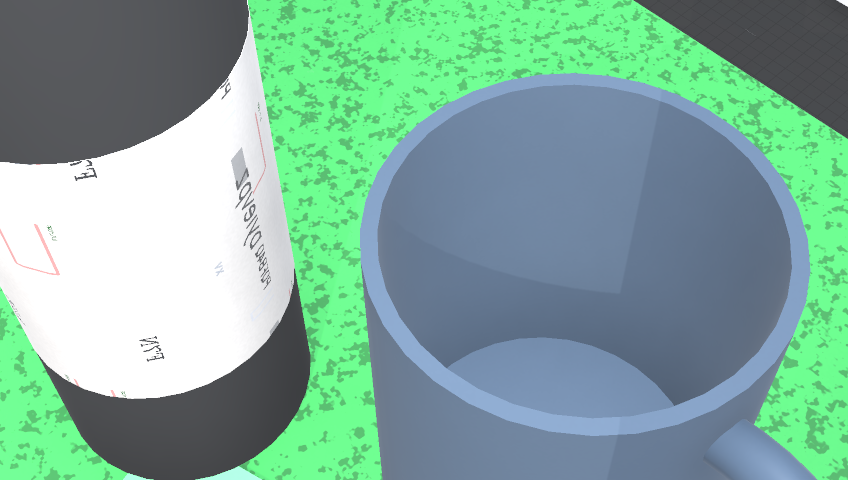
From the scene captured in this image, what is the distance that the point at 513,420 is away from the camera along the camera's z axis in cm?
18.3

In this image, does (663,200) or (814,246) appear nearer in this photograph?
(663,200)

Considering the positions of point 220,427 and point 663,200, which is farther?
point 220,427

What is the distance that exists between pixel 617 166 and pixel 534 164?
0.02 meters

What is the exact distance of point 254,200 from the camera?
22.3 centimetres

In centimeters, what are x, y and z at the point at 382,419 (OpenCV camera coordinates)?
(-0.8, 3.4, 22.9)

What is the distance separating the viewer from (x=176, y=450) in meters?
0.27

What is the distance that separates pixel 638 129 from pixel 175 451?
0.12m

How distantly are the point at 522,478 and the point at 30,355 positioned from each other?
0.16 metres

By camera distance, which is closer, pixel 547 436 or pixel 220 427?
pixel 547 436

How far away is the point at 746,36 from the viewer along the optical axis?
156.7cm

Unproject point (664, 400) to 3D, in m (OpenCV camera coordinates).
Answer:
(0.057, 0.038, 0.285)

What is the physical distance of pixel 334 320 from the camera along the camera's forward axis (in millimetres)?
307

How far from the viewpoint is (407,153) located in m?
0.21

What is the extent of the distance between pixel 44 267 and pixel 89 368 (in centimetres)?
3.5

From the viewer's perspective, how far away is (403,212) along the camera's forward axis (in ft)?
0.73

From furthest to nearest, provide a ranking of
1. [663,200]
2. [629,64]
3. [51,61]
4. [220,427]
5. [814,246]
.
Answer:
1. [629,64]
2. [814,246]
3. [220,427]
4. [663,200]
5. [51,61]

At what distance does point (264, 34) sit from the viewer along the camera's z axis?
36.9 cm

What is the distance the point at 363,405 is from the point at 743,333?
100 mm

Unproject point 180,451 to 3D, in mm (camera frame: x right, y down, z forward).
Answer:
(-54, 47, 267)

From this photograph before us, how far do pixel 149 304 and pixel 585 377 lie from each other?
0.12 meters

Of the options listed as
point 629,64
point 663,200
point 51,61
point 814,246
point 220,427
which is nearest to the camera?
point 51,61

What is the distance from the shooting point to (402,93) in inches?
13.91
